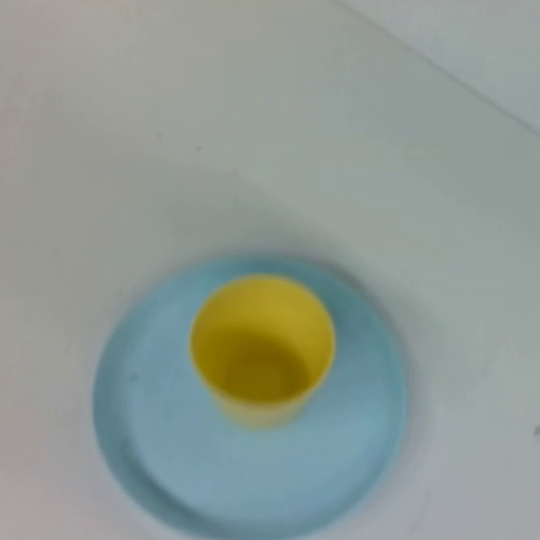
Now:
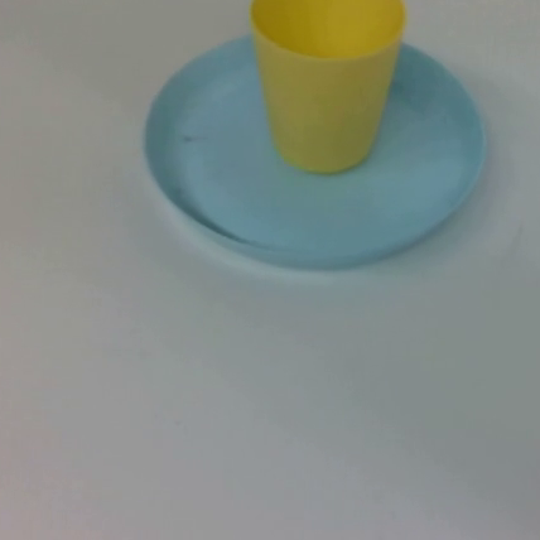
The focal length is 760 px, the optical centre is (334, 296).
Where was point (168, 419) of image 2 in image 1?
out of view
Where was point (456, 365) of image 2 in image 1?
out of view
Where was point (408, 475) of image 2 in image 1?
out of view
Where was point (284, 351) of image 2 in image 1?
out of view
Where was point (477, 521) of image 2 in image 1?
out of view
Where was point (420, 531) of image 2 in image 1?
out of view
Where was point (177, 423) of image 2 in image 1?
out of view
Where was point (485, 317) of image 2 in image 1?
out of view
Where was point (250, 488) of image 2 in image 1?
out of view
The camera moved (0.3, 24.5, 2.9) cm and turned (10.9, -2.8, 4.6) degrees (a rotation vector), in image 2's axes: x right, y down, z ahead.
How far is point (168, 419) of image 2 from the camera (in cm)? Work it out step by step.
Same point in image 1: out of view, so can't triangulate
Depth by eye ≈ 33.4 cm
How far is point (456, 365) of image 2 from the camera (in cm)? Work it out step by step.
Same point in image 1: out of view, so can't triangulate
Depth by eye ≈ 35.0 cm
